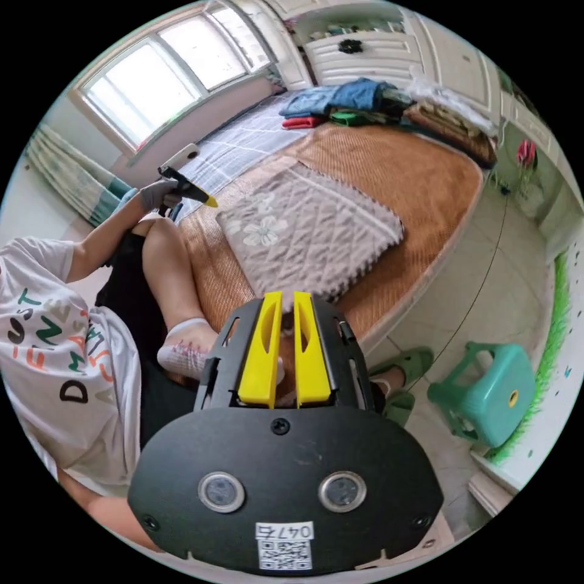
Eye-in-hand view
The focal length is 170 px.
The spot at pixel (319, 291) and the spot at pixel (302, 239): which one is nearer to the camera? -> spot at pixel (319, 291)
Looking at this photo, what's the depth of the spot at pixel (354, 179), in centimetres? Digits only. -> 36.3
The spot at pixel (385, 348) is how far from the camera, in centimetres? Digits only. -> 67.5
